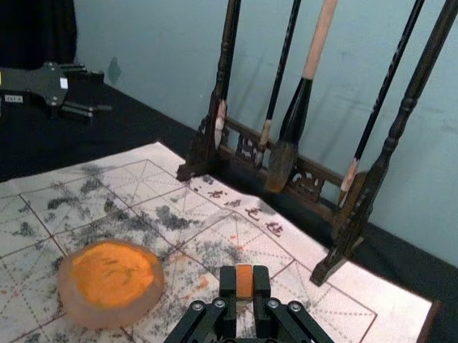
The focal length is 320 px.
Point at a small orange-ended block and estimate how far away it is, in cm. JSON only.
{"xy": [243, 270], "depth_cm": 15.3}
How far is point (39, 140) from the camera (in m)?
0.53
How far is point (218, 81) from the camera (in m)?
0.45
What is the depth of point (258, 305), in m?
0.14
